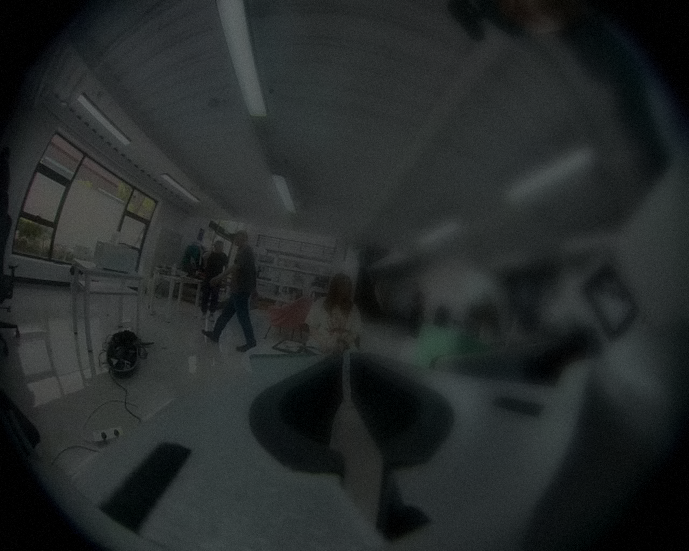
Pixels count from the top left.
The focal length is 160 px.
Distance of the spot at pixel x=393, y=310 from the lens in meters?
5.58 meters
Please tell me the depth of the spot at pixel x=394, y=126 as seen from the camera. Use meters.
1.38 meters
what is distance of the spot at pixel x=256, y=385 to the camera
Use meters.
0.07 meters
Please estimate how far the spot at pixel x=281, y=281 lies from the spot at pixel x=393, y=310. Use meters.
3.87 meters
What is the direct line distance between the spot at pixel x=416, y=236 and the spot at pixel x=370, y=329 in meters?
3.08 meters
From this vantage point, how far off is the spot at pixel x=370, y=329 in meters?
4.88 meters
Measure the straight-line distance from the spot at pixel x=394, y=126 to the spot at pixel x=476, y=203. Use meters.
1.99 meters
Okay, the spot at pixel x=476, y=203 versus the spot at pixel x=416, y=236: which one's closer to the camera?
the spot at pixel x=476, y=203
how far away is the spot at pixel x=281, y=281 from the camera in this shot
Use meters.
3.97 meters
